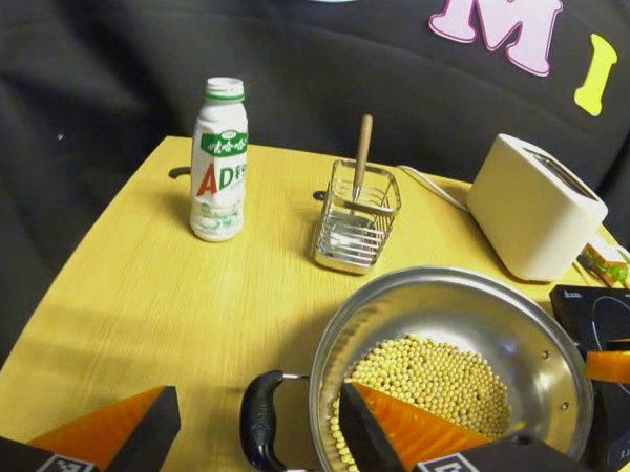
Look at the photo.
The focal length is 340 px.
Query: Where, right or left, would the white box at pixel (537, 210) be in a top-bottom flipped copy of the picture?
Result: right
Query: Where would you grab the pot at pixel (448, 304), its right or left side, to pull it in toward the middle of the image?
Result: left
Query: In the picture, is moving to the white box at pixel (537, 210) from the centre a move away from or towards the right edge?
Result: towards
